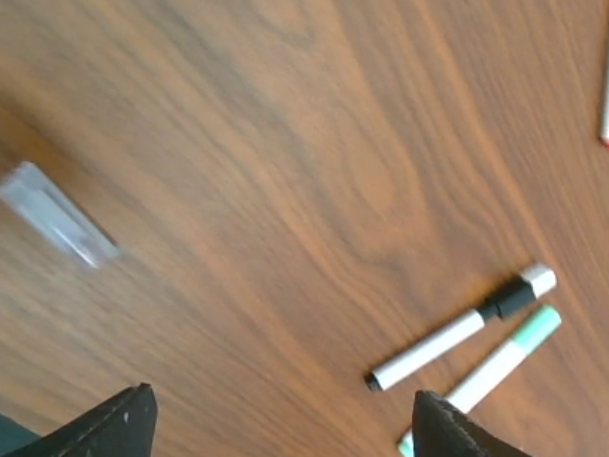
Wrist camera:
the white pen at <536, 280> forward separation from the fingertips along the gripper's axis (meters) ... 0.141
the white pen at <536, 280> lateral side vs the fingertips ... right
